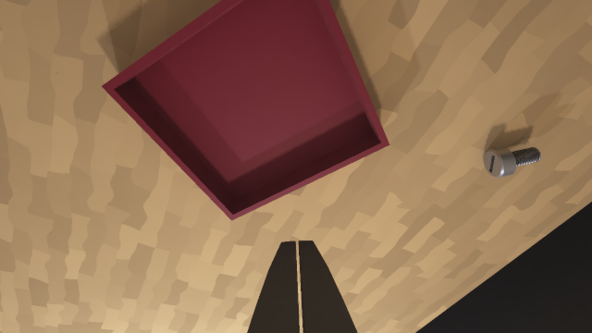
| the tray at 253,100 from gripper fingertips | 0.167 m. |
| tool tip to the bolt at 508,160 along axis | 0.145 m. |
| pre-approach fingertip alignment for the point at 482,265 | 0.277 m right / 0.240 m down. |
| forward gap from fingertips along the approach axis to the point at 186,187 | 0.168 m. |
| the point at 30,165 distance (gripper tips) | 0.312 m. |
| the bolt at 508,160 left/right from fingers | 0.211 m right. |
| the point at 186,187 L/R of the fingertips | Left. |
